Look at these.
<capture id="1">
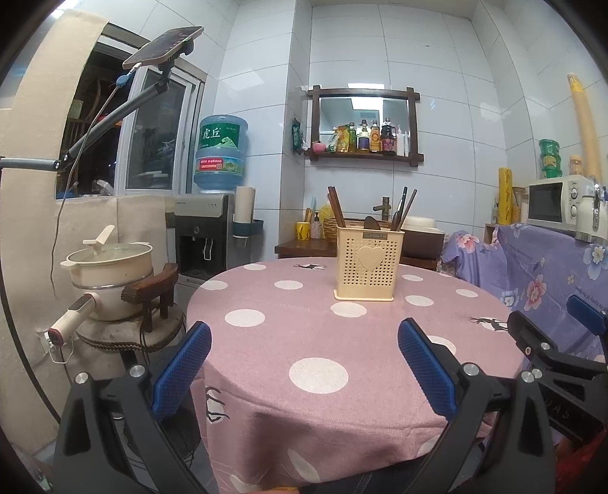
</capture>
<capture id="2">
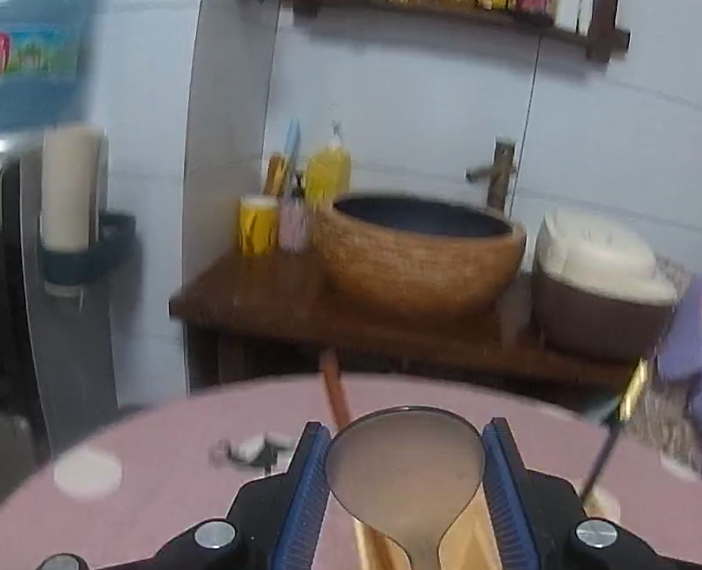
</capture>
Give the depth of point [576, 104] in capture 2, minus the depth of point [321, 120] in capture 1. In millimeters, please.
-356mm
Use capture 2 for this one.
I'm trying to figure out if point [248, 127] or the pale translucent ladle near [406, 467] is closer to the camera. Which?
the pale translucent ladle near [406, 467]
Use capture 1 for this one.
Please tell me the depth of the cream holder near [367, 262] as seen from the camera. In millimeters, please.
473mm
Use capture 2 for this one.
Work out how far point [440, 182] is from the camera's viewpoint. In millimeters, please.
1187mm
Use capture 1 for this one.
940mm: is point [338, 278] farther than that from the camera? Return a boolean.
false
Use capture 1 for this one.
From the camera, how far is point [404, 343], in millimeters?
101mm
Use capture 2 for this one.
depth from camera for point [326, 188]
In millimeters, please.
1150mm
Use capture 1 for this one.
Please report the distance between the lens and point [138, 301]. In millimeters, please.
416mm
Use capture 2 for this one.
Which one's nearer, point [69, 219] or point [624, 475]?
point [624, 475]
